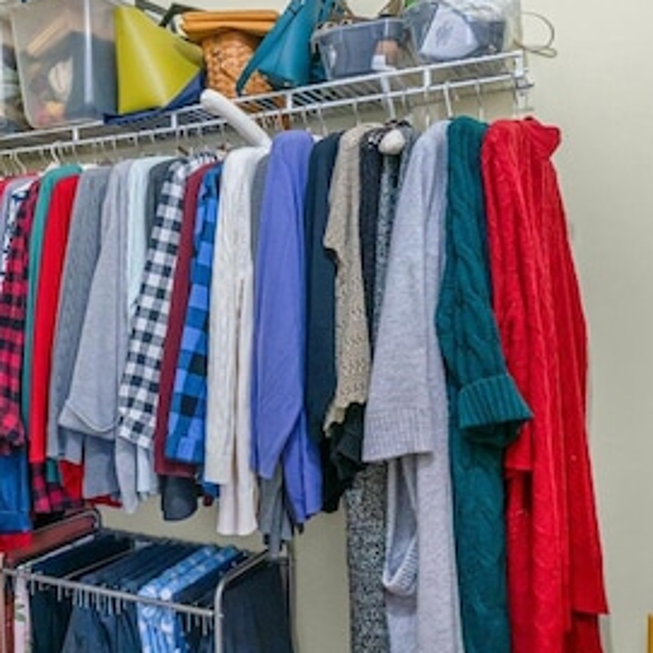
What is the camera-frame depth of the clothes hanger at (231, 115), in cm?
148.5
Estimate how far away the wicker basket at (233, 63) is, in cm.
165.8
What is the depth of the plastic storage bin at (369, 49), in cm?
149.4
